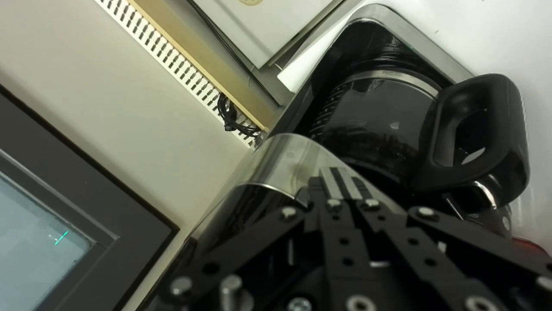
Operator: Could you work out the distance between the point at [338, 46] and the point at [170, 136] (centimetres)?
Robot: 30.5 centimetres
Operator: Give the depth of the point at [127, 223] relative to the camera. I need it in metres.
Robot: 0.412 metres
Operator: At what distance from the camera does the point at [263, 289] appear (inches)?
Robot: 4.1 inches
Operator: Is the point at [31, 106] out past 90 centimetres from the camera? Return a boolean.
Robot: false
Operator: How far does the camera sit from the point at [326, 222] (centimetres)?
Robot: 11.6 centimetres
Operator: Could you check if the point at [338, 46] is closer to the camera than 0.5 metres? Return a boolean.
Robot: true
